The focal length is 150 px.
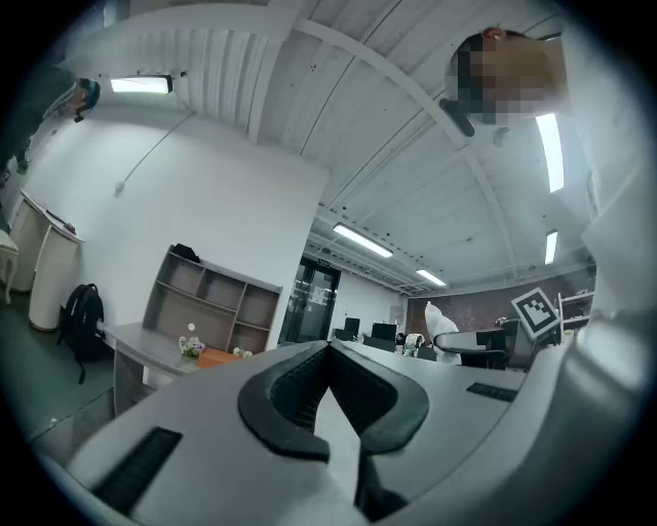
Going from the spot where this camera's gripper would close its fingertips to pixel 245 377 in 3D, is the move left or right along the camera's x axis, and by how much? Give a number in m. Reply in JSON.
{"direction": "left", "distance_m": 0.044}

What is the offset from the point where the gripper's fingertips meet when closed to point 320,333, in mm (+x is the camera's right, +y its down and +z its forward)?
(-212, 1925, 3920)

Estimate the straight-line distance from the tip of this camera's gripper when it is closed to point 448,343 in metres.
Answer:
0.193

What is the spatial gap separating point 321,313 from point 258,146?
3971 millimetres

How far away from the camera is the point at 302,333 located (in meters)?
3.826

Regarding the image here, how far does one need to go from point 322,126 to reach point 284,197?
0.888 m

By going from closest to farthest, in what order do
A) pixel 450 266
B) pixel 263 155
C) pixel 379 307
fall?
pixel 263 155
pixel 450 266
pixel 379 307

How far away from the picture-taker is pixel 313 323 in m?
4.026

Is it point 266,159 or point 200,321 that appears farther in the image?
point 266,159

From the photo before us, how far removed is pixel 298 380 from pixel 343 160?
2.089 m

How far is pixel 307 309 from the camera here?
405.7cm

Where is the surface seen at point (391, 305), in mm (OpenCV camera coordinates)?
(2225, 1532, 5066)

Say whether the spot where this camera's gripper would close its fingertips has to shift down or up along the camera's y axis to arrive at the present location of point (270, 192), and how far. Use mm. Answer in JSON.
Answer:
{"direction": "up", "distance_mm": 734}

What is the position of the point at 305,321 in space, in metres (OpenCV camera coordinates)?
(-0.610, 1.584, 3.948)

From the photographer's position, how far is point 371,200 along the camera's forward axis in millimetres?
2197

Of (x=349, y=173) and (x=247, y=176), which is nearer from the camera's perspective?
(x=247, y=176)

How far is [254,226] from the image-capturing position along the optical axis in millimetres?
1236

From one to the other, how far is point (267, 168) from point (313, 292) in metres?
3.392

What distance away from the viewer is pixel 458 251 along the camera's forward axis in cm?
267.0

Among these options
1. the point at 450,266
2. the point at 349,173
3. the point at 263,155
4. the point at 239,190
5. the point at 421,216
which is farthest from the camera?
the point at 450,266

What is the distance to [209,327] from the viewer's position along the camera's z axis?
2.993 feet

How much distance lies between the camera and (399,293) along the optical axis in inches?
211.45

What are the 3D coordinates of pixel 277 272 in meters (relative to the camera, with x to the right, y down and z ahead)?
(-0.423, 0.090, 1.251)

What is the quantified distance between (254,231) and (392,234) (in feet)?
8.147

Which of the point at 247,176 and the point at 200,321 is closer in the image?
the point at 200,321

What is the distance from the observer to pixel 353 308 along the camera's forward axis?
14.668ft

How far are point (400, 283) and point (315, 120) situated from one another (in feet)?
15.948
